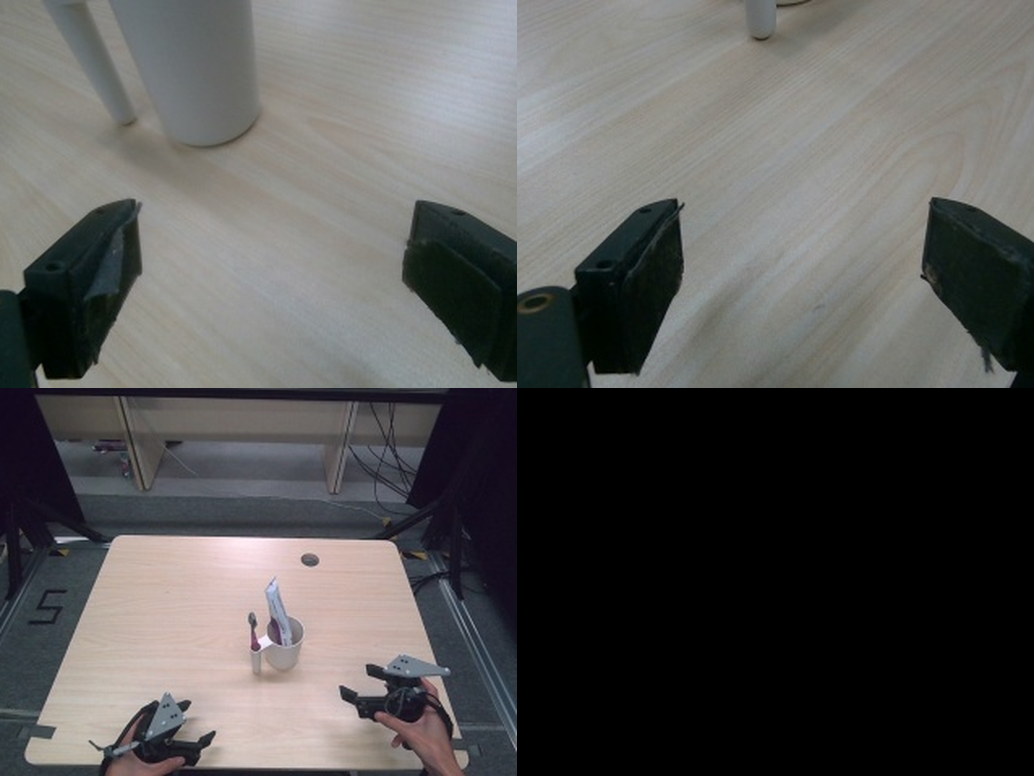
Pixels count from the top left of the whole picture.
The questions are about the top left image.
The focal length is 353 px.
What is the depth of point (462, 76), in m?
0.24
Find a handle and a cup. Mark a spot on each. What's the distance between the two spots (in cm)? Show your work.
Handle: pixel (93, 62), depth: about 21.8 cm
Cup: pixel (193, 65), depth: about 18.8 cm
Difference across the image: about 6.8 cm
Depth difference = 21.8 - 18.8 = 3.0 cm
Straight-line distance = sqrt(difference across the image^2 + depth difference^2) = sqrt(6.8^2 + 3.0^2) = 7.4 cm
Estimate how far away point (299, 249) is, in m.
0.18
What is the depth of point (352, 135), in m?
0.22
